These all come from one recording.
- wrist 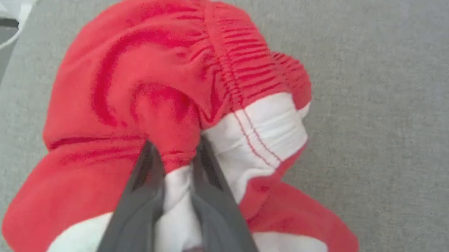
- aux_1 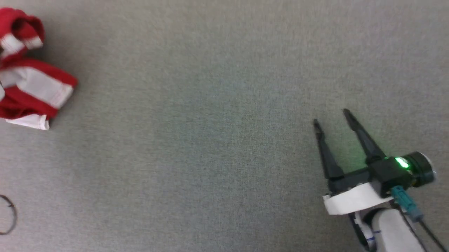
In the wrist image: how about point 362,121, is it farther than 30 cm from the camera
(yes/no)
no
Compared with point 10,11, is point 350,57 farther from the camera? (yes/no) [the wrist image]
no
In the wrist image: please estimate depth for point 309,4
It's 24 cm away.
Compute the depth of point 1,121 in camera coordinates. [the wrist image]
Around 21 cm.
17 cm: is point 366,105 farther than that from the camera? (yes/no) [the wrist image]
yes
